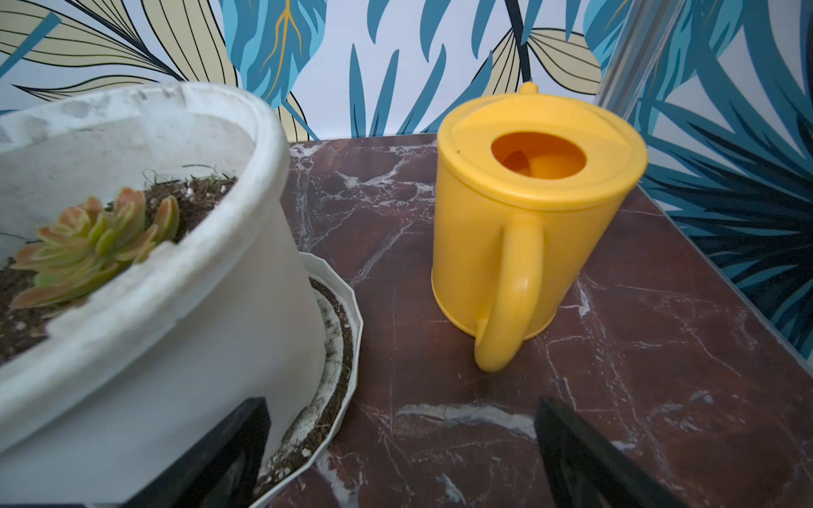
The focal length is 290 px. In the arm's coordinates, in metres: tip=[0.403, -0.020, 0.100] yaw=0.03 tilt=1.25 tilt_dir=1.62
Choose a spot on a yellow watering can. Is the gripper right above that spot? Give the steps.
Yellow watering can: at (518, 198)
Going straight down, the gripper lands at: (409, 469)
Gap right in the image: about 0.048 m
Gap up in the image: about 0.065 m
Image right, in the arm's axes = (cos(yaw), sin(yaw)) = (cos(0.03), sin(0.03)) = (1.000, 0.030)
Image up, in the arm's axes = (-sin(yaw), cos(yaw)) = (-0.030, 1.000)
Move = gap right * image right + gap up * image up = 0.048 * (1.000, 0.030) + 0.065 * (-0.030, 1.000) = (0.046, 0.066) m
Target = tip + move = (0.403, -0.020) + (0.046, 0.066) = (0.449, 0.046) m
Length of the move = sqrt(0.046^2 + 0.066^2) = 0.080 m
Lined up (within 0.02 m)? 0.080 >= 0.02, so no
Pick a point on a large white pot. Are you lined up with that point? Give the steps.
Large white pot: at (97, 448)
Going straight down, the gripper lands at: (409, 469)
Gap right in the image: about -0.079 m
Gap up in the image: about -0.015 m, ignoring height (the point only appears above the landing spot because of the viewpoint)
Image right, in the arm's axes = (cos(yaw), sin(yaw)) = (cos(0.03), sin(0.03)) = (1.000, 0.030)
Image up, in the arm's axes = (-sin(yaw), cos(yaw)) = (-0.030, 1.000)
Move = gap right * image right + gap up * image up = -0.079 * (1.000, 0.030) + (-0.015) * (-0.030, 1.000) = (-0.079, -0.017) m
Target = tip + move = (0.403, -0.020) + (-0.079, -0.017) = (0.324, -0.037) m
Length of the move = sqrt((-0.079)^2 + (-0.017)^2) = 0.081 m
Lined up (within 0.02 m)? 0.081 >= 0.02, so no
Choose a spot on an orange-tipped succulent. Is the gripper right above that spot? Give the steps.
Orange-tipped succulent: at (97, 240)
Going straight down, the gripper lands at: (409, 469)
Gap right in the image: about -0.115 m
Gap up in the image: about 0.045 m
Image right, in the arm's axes = (cos(yaw), sin(yaw)) = (cos(0.03), sin(0.03)) = (1.000, 0.030)
Image up, in the arm's axes = (-sin(yaw), cos(yaw)) = (-0.030, 1.000)
Move = gap right * image right + gap up * image up = -0.115 * (1.000, 0.030) + 0.045 * (-0.030, 1.000) = (-0.116, 0.042) m
Target = tip + move = (0.403, -0.020) + (-0.116, 0.042) = (0.287, 0.022) m
Length of the move = sqrt((-0.116)^2 + 0.042^2) = 0.123 m
Lined up (within 0.02 m)? 0.123 >= 0.02, so no
